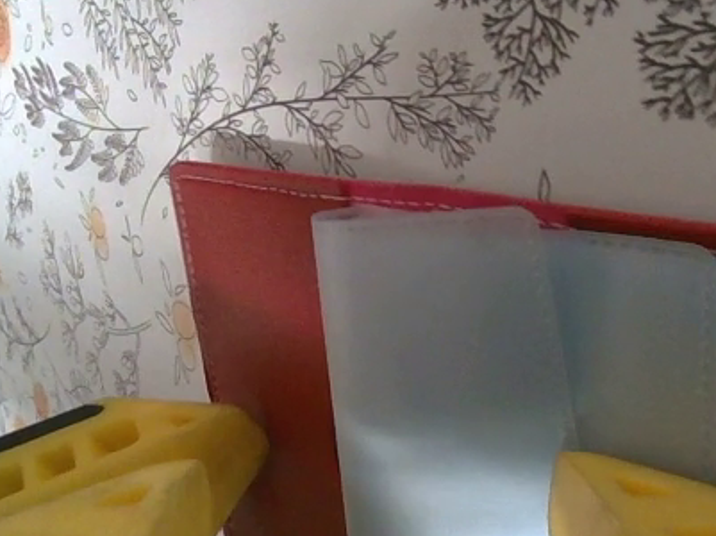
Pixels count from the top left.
From where the picture was taken, the point at <450, 88> is about 10.6 centimetres away.
The point at <429, 347> has a depth from the camera of 10.2 centimetres.
The point at <33, 106> lies at roughly 25.4 centimetres from the camera.
The point at <554, 206> has a depth from the camera of 9.6 centimetres.
